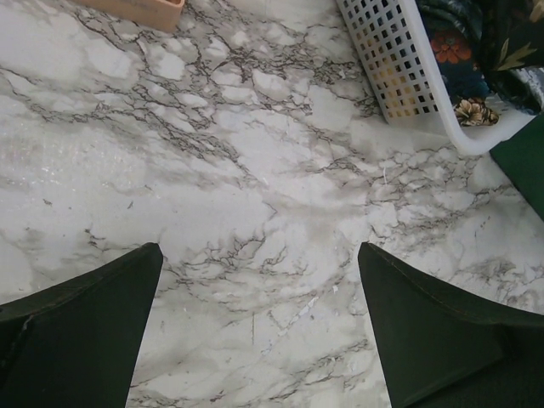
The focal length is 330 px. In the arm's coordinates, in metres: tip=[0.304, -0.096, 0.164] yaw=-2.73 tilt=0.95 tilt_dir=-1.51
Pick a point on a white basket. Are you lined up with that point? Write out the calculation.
White basket: at (388, 33)
Spot straight below the gripper: (189, 229)
Error right in the image ≈ 0.151 m
Error up in the image ≈ 0.166 m
Image right, in the arm's axes = (cos(yaw), sin(yaw)) = (cos(-2.73), sin(-2.73)) = (-0.916, -0.400)
Image up, in the arm's axes = (-sin(yaw), cos(yaw)) = (0.400, -0.916)
Move = error right × image right + error up × image up = 0.151 × (-0.916, -0.400) + 0.166 × (0.400, -0.916) = (-0.072, -0.212) m
Goal = tip + move = (0.304, -0.096) + (-0.072, -0.212) = (0.232, -0.308) m
Distance to move = √((-0.072)² + (-0.212)²) = 0.224 m
Lined up (within 0.02 m)? 0.224 ≥ 0.02, so no
